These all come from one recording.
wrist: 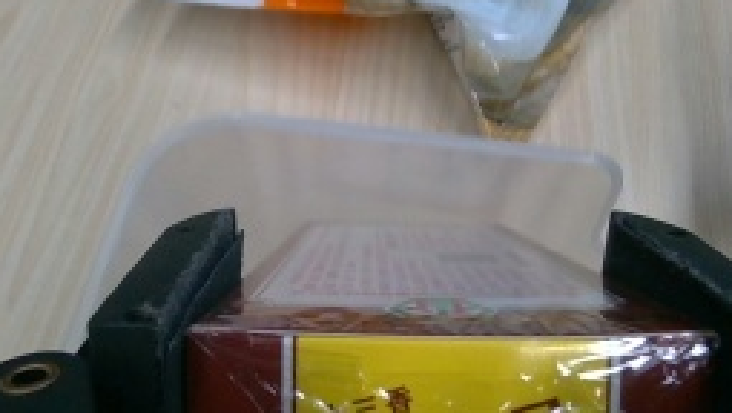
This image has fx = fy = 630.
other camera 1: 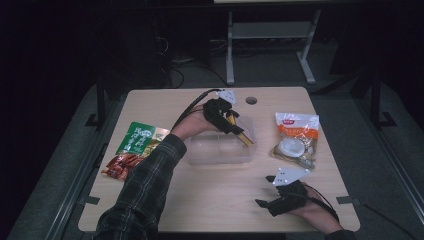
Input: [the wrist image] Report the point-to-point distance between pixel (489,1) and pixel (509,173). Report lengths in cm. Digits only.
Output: 14.0
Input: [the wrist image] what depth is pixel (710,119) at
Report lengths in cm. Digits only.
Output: 28.2
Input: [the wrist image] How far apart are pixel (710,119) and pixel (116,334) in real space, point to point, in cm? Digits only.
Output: 28.9
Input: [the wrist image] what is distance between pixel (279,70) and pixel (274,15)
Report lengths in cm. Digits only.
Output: 3.4
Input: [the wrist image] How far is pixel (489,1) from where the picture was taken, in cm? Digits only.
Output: 27.9
